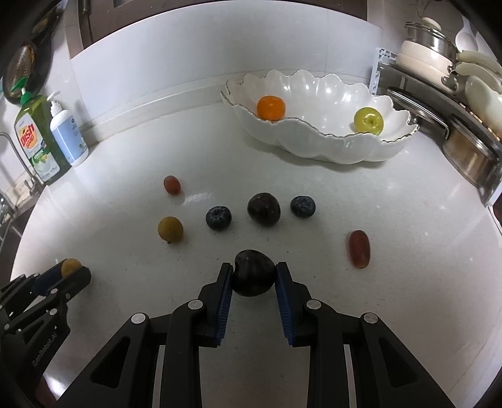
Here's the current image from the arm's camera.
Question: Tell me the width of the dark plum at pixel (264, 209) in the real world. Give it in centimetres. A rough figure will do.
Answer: 3 cm.

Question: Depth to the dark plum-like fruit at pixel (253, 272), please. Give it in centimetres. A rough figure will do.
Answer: 11 cm.

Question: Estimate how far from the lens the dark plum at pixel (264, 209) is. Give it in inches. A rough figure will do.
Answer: 6 in.

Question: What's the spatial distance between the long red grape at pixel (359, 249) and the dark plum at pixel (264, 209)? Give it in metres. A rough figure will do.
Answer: 0.08 m.

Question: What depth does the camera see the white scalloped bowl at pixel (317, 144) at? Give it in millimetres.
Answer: 161 mm.

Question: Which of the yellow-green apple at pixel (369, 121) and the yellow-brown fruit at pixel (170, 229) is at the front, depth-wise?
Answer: The yellow-brown fruit.

